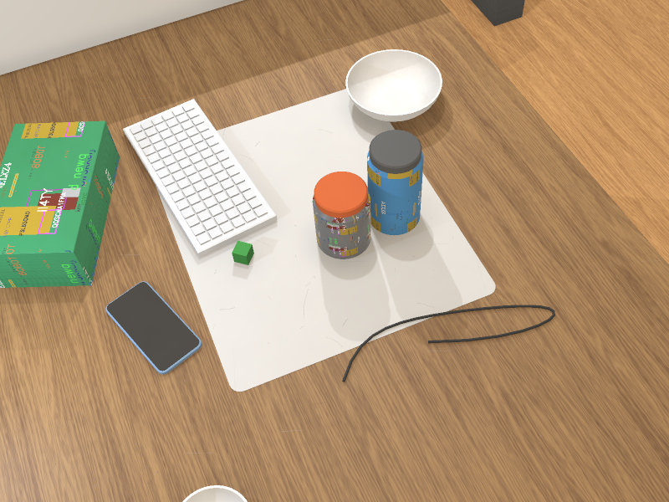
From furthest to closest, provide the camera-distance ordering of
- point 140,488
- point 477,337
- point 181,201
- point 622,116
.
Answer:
point 622,116
point 181,201
point 477,337
point 140,488

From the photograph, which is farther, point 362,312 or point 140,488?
point 362,312

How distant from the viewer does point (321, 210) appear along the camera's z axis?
41.93 inches

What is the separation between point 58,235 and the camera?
1085 millimetres

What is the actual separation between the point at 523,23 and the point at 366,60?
4.559 ft

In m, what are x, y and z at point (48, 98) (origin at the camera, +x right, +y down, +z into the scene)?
(-0.500, -0.267, 1.374)

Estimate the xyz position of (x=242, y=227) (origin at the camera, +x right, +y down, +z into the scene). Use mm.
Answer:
(-136, -34, 1165)

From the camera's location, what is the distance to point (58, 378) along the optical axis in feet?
3.442

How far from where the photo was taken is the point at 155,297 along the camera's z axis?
3.635 ft

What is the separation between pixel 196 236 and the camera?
1156mm

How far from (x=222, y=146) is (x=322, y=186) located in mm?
261

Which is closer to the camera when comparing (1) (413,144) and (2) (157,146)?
(1) (413,144)

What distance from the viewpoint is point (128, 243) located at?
117.7cm

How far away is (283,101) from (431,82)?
251mm

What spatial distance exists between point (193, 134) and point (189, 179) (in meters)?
0.097

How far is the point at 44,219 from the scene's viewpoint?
1.103 m

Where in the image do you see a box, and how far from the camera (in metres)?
[54,202], 1.120 metres

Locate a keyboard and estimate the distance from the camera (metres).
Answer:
(199, 177), 1.224 metres

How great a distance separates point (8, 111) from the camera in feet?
4.458
